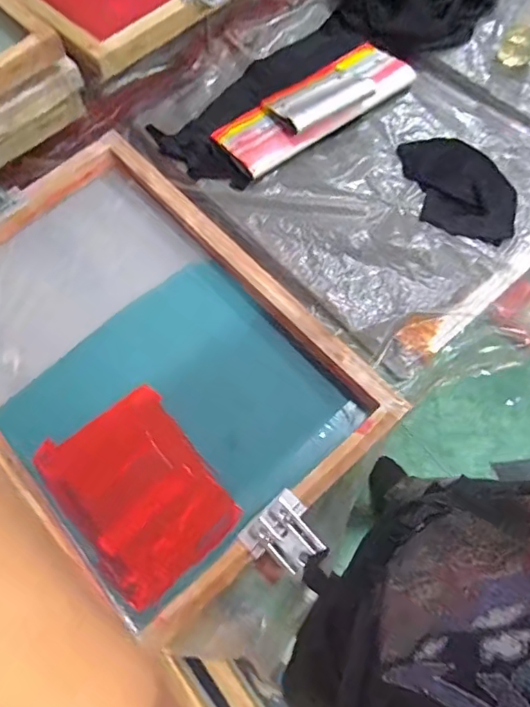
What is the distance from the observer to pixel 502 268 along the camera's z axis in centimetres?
79.4

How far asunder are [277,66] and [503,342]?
651 mm

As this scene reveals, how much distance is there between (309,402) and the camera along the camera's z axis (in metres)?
0.718

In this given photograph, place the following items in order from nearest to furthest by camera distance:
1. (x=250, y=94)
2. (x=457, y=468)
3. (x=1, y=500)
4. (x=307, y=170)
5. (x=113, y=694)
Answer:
(x=1, y=500) < (x=113, y=694) < (x=307, y=170) < (x=250, y=94) < (x=457, y=468)

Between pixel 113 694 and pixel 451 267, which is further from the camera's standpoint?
pixel 451 267

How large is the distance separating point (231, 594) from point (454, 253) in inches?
22.49

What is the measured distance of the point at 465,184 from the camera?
0.851 metres

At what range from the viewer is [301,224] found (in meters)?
0.828

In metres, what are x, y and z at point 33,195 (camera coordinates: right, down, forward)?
(-0.381, -0.260, 0.820)

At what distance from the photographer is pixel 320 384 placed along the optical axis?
28.38 inches

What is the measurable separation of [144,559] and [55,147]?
2.412 feet

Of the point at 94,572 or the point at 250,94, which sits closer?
the point at 94,572

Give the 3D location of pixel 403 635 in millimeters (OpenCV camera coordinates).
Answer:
(77, 159, 302)

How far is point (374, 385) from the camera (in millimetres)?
681

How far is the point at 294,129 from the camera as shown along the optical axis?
856 mm

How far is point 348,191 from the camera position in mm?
855

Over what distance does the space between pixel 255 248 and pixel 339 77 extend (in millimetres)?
360

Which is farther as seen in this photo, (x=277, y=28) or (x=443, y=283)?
(x=277, y=28)

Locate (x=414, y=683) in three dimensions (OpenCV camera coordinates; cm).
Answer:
(7.1, 15.8, 25.7)

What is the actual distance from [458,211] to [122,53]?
26.34 inches

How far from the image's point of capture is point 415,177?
2.834 ft

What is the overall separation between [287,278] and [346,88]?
371 millimetres

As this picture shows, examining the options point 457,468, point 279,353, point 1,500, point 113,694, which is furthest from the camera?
point 457,468
